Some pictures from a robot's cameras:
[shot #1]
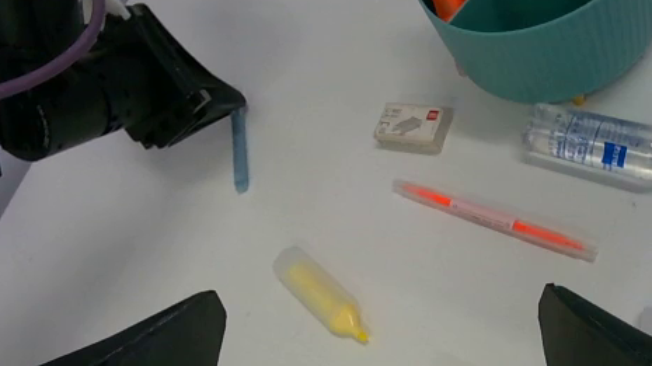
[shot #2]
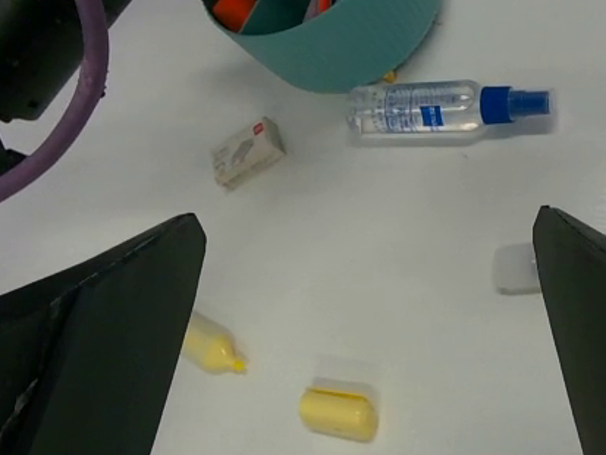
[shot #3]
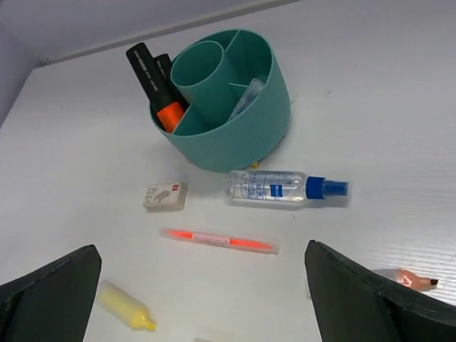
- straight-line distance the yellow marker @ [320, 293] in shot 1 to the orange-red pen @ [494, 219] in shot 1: 13.2 centimetres
